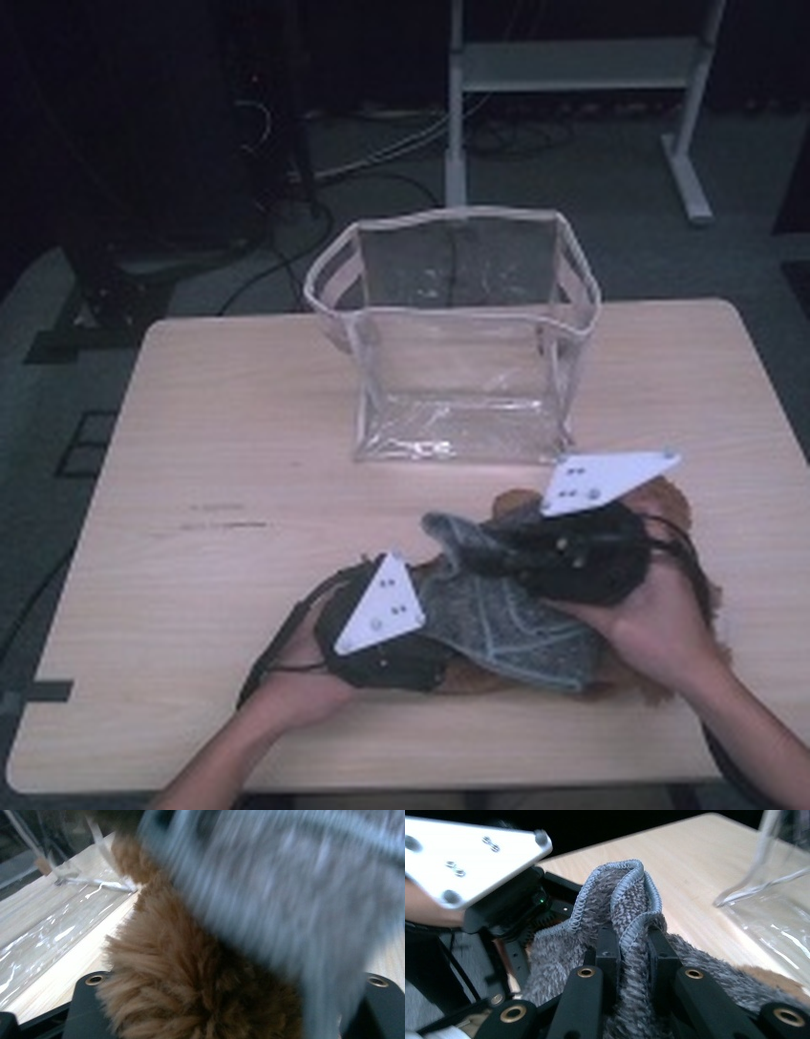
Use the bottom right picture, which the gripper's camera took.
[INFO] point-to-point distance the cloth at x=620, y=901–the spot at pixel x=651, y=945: 2.6 cm
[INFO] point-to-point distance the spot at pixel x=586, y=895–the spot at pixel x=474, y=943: 9.4 cm
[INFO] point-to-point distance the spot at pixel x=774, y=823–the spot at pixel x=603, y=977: 26.8 cm
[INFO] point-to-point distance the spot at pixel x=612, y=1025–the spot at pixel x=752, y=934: 29.6 cm
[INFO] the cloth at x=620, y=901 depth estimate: 9.7 cm
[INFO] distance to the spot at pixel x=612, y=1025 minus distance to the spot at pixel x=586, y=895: -3.5 cm
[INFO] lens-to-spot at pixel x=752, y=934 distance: 28.8 cm
